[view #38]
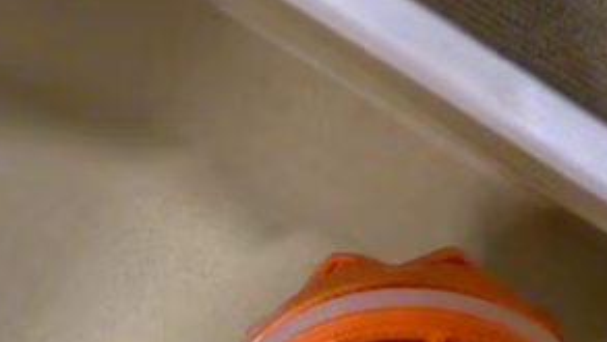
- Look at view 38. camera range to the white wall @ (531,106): 136 millimeters.
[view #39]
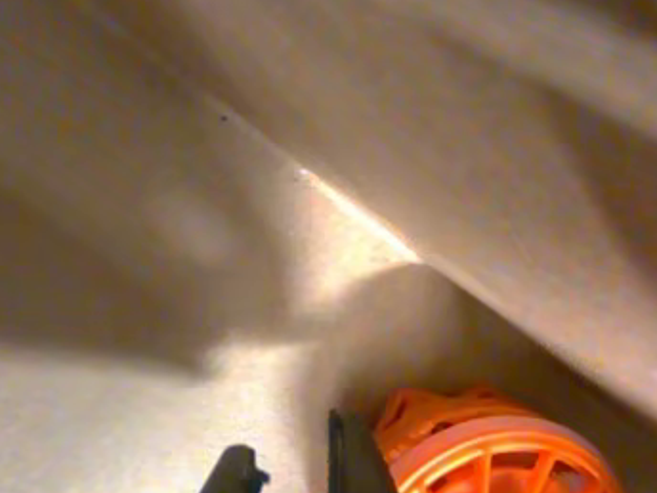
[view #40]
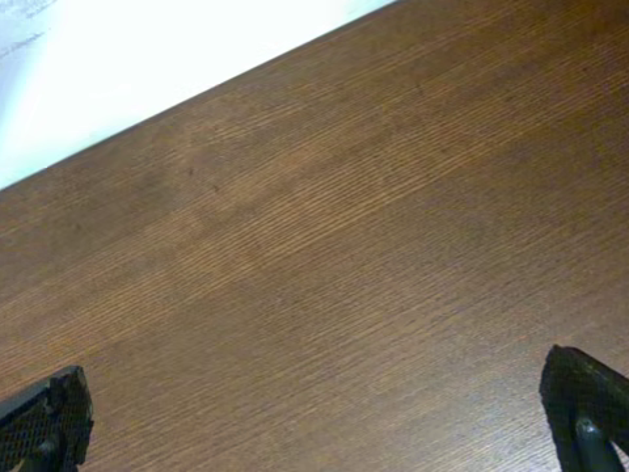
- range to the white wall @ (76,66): 251 millimeters.
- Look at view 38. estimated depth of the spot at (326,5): 134 millimeters.
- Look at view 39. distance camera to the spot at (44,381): 105 millimeters.
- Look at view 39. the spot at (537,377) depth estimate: 133 millimeters.
